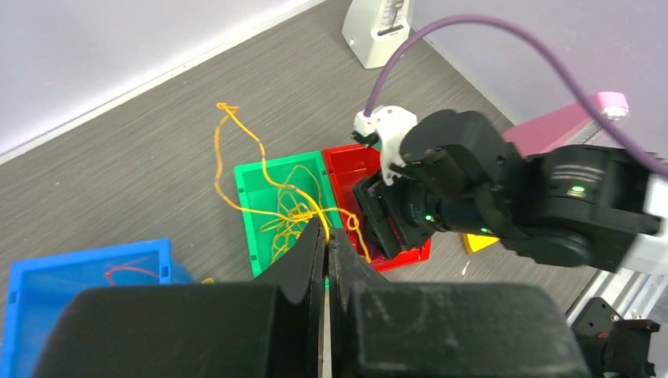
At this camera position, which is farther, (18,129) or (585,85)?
(585,85)

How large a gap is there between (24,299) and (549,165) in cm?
49.5

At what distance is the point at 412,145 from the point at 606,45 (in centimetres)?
46.0

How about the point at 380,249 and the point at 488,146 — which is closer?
the point at 488,146

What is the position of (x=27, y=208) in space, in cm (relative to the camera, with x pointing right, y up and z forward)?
(-42.6, -2.6, 46.7)

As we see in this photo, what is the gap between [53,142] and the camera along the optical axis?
50.6 centimetres

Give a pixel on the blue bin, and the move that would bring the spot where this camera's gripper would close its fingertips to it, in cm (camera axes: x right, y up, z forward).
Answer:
(46, 287), offset (-31.3, -9.0, 22.2)

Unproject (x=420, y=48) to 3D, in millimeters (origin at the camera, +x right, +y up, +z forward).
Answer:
(172, 283, 677)

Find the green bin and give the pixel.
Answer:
(250, 197)

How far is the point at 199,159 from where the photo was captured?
52.9 centimetres

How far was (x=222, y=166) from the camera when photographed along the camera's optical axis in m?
0.530

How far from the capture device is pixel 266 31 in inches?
25.19

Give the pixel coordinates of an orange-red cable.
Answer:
[137, 269]

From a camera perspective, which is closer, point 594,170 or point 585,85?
point 594,170

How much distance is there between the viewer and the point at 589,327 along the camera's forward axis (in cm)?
50.8

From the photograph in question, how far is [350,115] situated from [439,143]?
0.368 metres

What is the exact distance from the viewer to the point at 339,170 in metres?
0.508

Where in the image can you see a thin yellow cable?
[236, 129]

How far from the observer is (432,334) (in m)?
0.031

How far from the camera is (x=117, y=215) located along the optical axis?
48.1 cm

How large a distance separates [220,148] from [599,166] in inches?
18.84
